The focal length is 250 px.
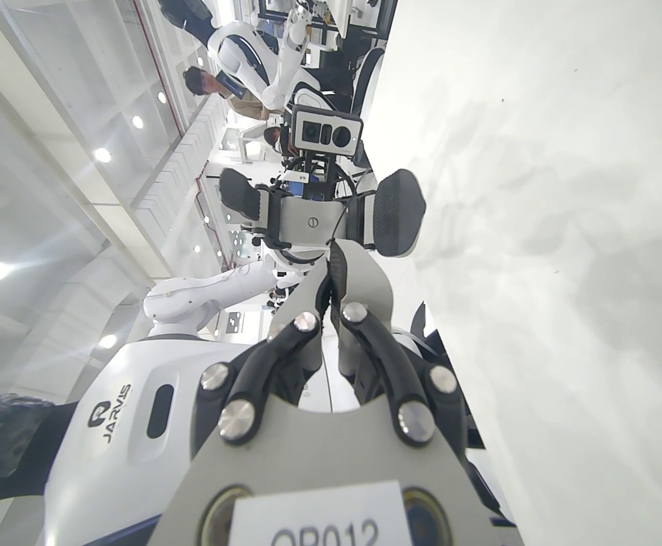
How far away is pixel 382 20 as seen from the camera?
181.5cm

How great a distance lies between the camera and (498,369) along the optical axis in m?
0.187

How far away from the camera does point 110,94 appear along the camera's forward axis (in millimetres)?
3427

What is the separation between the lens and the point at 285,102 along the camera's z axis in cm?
136.7

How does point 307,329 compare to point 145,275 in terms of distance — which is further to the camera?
point 145,275

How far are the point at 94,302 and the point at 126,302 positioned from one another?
497mm

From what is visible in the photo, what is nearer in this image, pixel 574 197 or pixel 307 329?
pixel 307 329

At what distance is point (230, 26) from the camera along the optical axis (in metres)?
1.191

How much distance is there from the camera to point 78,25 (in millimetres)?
2908

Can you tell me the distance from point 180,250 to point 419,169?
567.5 centimetres

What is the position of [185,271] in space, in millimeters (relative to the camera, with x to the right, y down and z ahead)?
(-3234, 245, 5001)

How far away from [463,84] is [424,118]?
65 mm

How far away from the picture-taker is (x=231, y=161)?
17.463 feet

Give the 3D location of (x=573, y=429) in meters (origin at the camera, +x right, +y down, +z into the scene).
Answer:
(0.142, 0.102, 0.138)

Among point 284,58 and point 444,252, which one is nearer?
point 444,252

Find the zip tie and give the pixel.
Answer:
[337, 222]

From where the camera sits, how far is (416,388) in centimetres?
6.5

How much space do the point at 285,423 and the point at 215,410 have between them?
21 millimetres
